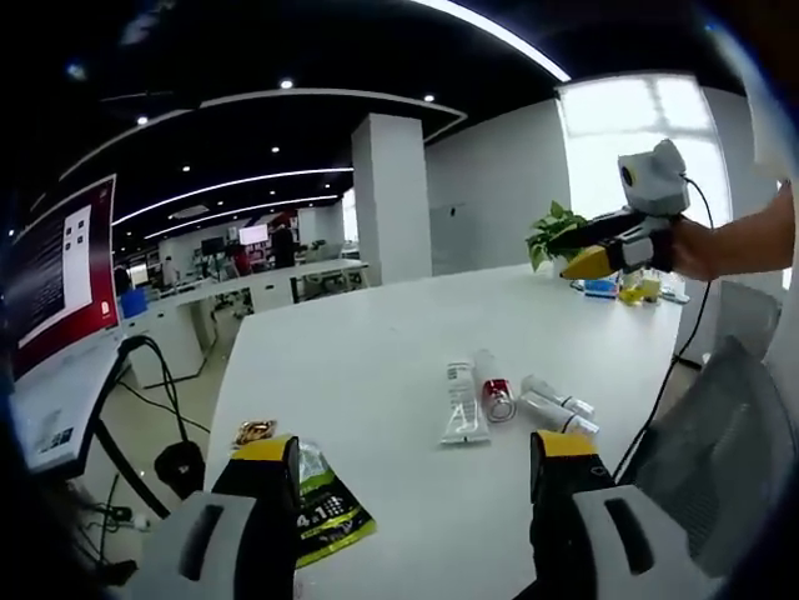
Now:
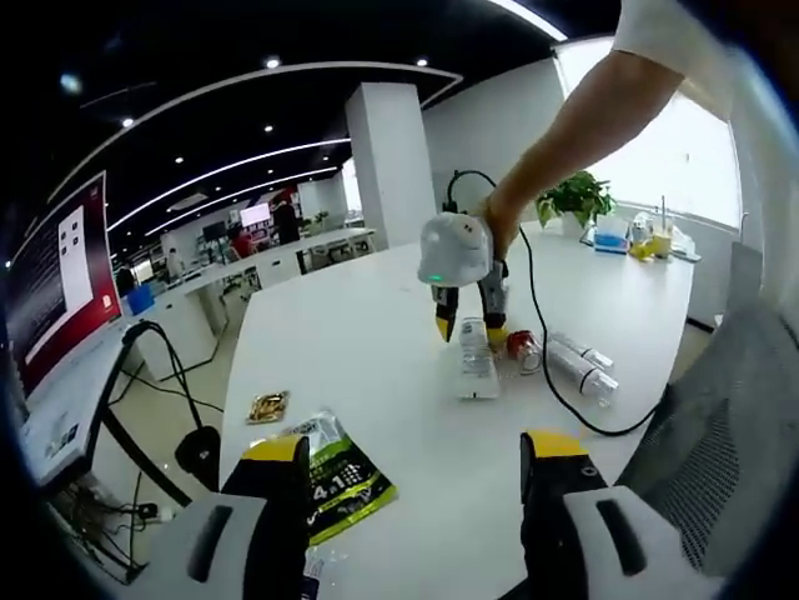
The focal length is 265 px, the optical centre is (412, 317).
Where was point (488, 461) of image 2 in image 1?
[465, 502]
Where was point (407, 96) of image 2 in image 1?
[412, 131]
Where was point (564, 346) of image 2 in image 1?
[542, 397]
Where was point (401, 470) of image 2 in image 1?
[381, 506]
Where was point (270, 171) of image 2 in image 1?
[272, 193]
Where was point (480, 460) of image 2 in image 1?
[457, 500]
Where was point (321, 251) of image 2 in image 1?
[315, 279]
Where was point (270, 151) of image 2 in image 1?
[274, 173]
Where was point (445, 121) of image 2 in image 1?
[446, 158]
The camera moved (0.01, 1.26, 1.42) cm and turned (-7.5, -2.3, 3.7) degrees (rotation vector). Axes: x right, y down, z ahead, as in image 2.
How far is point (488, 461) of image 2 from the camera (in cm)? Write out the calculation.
Match in image 1: (465, 502)
Lens distortion: too large to triangulate
Depth ~ 21.1 cm
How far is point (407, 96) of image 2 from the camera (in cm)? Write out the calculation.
Match in image 1: (412, 131)
Lens distortion: too large to triangulate
Depth ~ 232.8 cm
